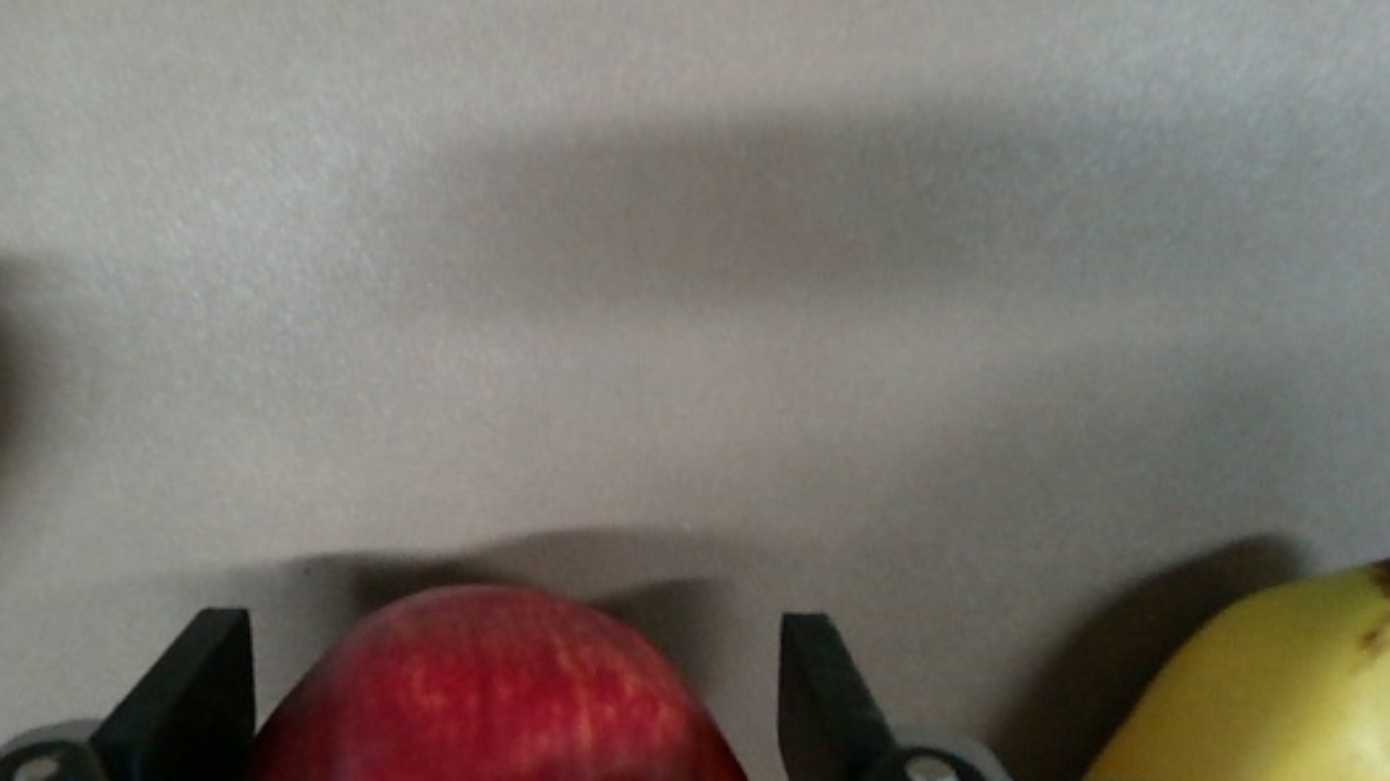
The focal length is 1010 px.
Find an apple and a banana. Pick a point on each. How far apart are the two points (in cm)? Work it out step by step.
Apple: pixel (493, 748), depth: about 11.4 cm
Banana: pixel (1274, 717), depth: about 13.8 cm
Gap in the image plane: about 10.6 cm
Depth gap = 13.8 - 11.4 = 2.4 cm
Straight-line distance = sqrt(gap in the image plane^2 + depth gap^2) = sqrt(10.6^2 + 2.4^2) = 10.9 cm
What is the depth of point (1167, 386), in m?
0.161
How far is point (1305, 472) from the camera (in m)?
0.162
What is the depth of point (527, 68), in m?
0.162
